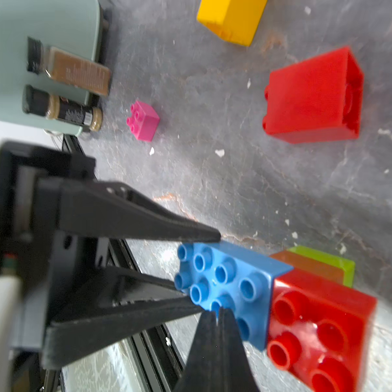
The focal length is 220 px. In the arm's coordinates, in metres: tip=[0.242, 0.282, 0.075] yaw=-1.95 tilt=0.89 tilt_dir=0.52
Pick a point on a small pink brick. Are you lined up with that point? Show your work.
Small pink brick: pixel (144, 121)
Where the gripper would land, going straight down: (288, 282)
Error right in the image ≈ -0.161 m
Error up in the image ≈ 0.135 m
Image right, in the arm's axes = (cos(yaw), sin(yaw)) = (cos(-1.95), sin(-1.95)) = (-0.370, -0.929)
Image up, in the arm's axes = (-sin(yaw), cos(yaw)) = (0.929, -0.370)
Move = error right × image right + error up × image up = -0.161 × (-0.370, -0.929) + 0.135 × (0.929, -0.370) = (0.185, 0.100) m
Goal = tip + move = (0.242, 0.282) + (0.185, 0.100) = (0.427, 0.382) m
Length of the move = √(0.185² + 0.100²) = 0.210 m
Lined up (within 0.02 m)? 0.210 ≥ 0.02, so no
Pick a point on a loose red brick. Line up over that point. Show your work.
Loose red brick: pixel (312, 98)
Where the gripper would land, going straight down: (288, 282)
Error right in the image ≈ 0.029 m
Error up in the image ≈ 0.094 m
Image right, in the arm's axes = (cos(yaw), sin(yaw)) = (cos(-1.95), sin(-1.95)) = (-0.370, -0.929)
Image up, in the arm's axes = (-sin(yaw), cos(yaw)) = (0.929, -0.370)
Move = error right × image right + error up × image up = 0.029 × (-0.370, -0.929) + 0.094 × (0.929, -0.370) = (0.077, -0.062) m
Goal = tip + move = (0.242, 0.282) + (0.077, -0.062) = (0.319, 0.220) m
Length of the move = √(0.077² + (-0.062)²) = 0.099 m
Lined up before moving (within 0.02 m)? 0.099 ≥ 0.02, so no
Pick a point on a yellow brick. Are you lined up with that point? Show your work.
Yellow brick: pixel (230, 19)
Where the gripper would land, going straight down: (288, 282)
Error right in the image ≈ -0.026 m
Error up in the image ≈ 0.163 m
Image right, in the arm's axes = (cos(yaw), sin(yaw)) = (cos(-1.95), sin(-1.95)) = (-0.370, -0.929)
Image up, in the arm's axes = (-sin(yaw), cos(yaw)) = (0.929, -0.370)
Move = error right × image right + error up × image up = -0.026 × (-0.370, -0.929) + 0.163 × (0.929, -0.370) = (0.161, -0.036) m
Goal = tip + move = (0.242, 0.282) + (0.161, -0.036) = (0.403, 0.246) m
Length of the move = √(0.161² + (-0.036)²) = 0.165 m
Lined up (within 0.02 m)? 0.165 ≥ 0.02, so no
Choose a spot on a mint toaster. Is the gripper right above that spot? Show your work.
Mint toaster: pixel (11, 51)
Where the gripper would land, going straight down: (288, 282)
Error right in the image ≈ -0.347 m
Error up in the image ≈ 0.245 m
Image right, in the arm's axes = (cos(yaw), sin(yaw)) = (cos(-1.95), sin(-1.95)) = (-0.370, -0.929)
Image up, in the arm's axes = (-sin(yaw), cos(yaw)) = (0.929, -0.370)
Move = error right × image right + error up × image up = -0.347 × (-0.370, -0.929) + 0.245 × (0.929, -0.370) = (0.356, 0.232) m
Goal = tip + move = (0.242, 0.282) + (0.356, 0.232) = (0.598, 0.514) m
Length of the move = √(0.356² + 0.232²) = 0.425 m
Lined up (within 0.02 m)? 0.425 ≥ 0.02, so no
